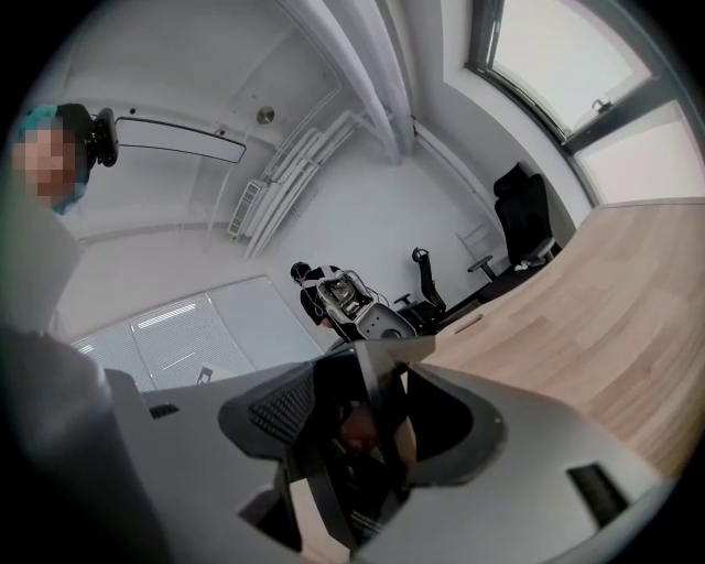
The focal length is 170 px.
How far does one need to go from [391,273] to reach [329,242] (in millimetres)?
975

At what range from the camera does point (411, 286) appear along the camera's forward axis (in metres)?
2.032

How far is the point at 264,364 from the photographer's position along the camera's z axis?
72.34 inches

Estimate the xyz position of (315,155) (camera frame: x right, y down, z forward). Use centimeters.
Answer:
(-51.4, -162.8, 180.4)

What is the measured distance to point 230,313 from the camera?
1.888 metres

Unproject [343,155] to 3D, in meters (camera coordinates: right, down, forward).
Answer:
(-0.178, -1.800, 2.025)

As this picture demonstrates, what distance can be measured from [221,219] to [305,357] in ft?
8.345

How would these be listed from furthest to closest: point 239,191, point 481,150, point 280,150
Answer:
point 239,191 > point 280,150 > point 481,150

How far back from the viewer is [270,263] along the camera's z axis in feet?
9.290

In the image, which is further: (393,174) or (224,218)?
(224,218)

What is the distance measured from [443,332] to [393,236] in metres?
1.649

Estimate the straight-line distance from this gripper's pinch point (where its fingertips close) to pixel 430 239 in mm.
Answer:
2045

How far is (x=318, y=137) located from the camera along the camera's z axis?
1.607 m

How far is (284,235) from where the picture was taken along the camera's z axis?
8.589ft

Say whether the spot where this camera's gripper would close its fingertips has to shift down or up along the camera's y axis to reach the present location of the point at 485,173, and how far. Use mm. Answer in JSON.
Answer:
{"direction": "up", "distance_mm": 1090}

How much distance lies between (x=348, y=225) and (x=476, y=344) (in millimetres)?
2096

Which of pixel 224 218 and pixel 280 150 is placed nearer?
pixel 280 150

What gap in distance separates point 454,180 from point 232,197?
2995mm

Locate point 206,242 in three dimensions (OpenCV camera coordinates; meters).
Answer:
(-2.330, -0.625, 2.055)

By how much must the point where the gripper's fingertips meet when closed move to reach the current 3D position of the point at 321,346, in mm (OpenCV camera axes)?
(-573, 1016, 2559)

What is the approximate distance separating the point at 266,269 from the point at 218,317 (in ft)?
3.914

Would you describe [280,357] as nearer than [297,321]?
Yes

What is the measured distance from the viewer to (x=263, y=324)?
7.063ft

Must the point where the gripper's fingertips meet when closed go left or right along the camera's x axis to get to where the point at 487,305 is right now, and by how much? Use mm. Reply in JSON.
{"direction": "right", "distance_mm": 448}

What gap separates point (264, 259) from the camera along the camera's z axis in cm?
286.7

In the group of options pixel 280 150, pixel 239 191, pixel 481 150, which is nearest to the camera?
pixel 481 150

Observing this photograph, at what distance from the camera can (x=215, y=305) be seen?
177.8 cm
